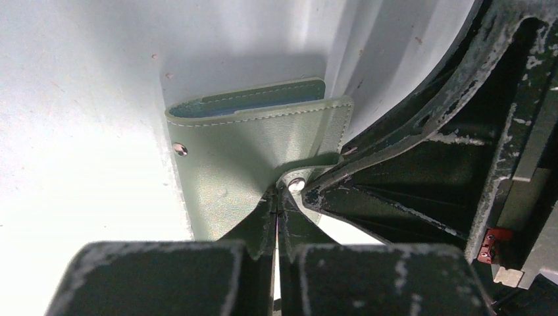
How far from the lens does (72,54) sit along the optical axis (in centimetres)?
9.0

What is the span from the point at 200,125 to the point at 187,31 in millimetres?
34

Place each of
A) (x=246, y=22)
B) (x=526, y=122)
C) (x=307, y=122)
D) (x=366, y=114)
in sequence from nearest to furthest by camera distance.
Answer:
(x=526, y=122)
(x=246, y=22)
(x=307, y=122)
(x=366, y=114)

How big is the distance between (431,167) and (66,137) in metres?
0.138

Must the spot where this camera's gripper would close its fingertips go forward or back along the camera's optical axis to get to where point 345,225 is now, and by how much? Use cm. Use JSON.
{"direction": "forward", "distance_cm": 8.4}

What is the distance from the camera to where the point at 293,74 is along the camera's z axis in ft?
0.417

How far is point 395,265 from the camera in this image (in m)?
0.033

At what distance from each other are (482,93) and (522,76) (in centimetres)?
1.2

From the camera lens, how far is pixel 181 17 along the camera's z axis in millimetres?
96

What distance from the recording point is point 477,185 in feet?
0.324

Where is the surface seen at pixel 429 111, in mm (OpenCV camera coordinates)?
(52, -16, 98)

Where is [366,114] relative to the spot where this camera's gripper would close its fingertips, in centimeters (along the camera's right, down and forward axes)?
(5.1, -4.4, 1.4)

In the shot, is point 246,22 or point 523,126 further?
point 246,22

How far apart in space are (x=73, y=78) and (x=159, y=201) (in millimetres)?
68

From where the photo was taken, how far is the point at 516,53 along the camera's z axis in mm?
72

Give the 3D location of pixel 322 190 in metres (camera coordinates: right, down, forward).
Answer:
(0.021, 0.016, 0.143)

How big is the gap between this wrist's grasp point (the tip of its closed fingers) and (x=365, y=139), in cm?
5.4

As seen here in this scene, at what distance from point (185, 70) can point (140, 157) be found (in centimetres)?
4.3

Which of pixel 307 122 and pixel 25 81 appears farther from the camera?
pixel 307 122

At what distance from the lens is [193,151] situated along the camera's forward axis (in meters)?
0.118

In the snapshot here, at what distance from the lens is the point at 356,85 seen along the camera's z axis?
14.7 centimetres

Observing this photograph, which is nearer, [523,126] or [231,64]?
[523,126]

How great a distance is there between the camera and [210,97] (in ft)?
0.381

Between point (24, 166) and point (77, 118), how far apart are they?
2.8 cm

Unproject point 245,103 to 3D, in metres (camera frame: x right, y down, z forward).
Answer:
(-0.015, -0.024, 0.122)

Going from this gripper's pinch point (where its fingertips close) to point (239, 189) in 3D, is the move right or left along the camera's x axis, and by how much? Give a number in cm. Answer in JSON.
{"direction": "left", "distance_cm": 1.9}

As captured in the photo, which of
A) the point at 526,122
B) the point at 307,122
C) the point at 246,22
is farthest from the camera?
the point at 307,122
